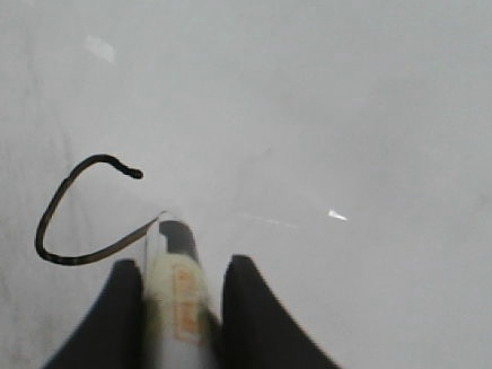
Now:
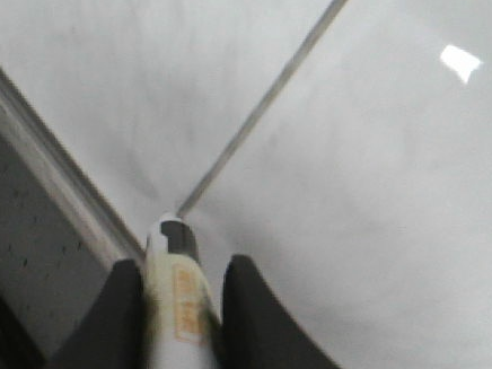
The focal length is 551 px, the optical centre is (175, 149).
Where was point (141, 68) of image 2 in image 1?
out of view
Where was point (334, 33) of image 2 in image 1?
hidden
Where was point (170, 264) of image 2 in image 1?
moved
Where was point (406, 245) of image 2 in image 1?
out of view
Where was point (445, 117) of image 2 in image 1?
hidden
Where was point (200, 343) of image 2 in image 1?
moved
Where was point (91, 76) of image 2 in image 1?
out of view
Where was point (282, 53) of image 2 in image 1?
hidden
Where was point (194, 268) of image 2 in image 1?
moved
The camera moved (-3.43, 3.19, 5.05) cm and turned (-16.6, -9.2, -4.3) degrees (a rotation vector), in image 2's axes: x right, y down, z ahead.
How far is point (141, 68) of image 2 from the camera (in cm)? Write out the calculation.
Same point in image 1: out of view, so can't triangulate
Depth: about 20.4 cm
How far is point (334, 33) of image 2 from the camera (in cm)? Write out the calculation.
Same point in image 1: hidden, so can't triangulate
Depth: about 16.7 cm
